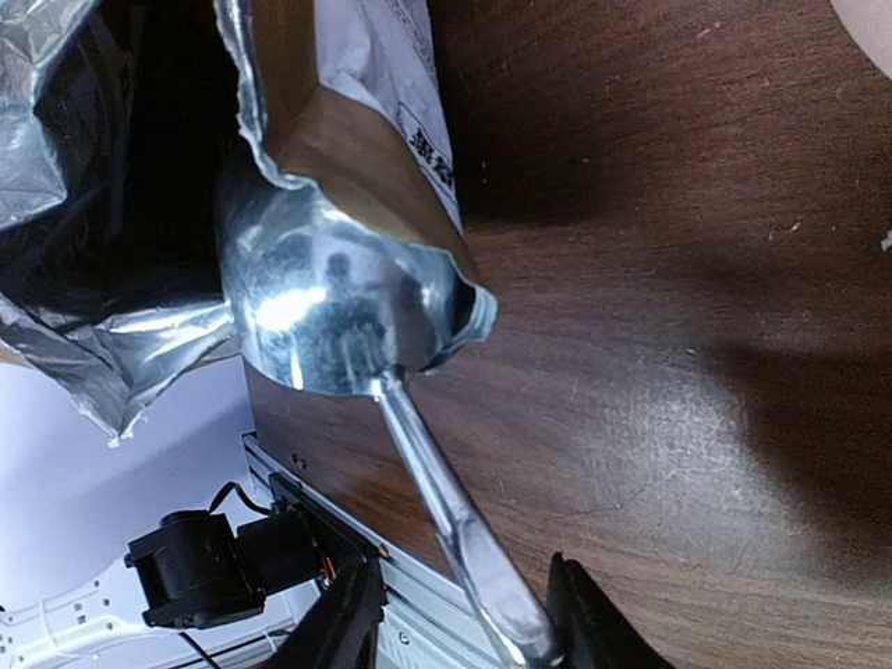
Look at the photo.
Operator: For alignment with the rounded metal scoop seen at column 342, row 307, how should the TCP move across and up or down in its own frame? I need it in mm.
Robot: 23 mm to the left, 55 mm up
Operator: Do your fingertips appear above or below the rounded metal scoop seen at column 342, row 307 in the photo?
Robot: below
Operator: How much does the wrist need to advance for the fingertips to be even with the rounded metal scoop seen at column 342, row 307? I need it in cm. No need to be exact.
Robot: about 2 cm
